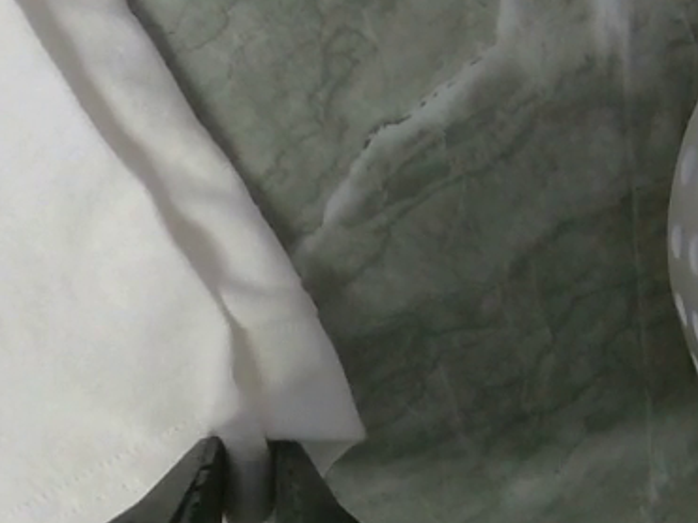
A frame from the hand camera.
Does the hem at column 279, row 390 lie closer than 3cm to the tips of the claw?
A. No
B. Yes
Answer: B
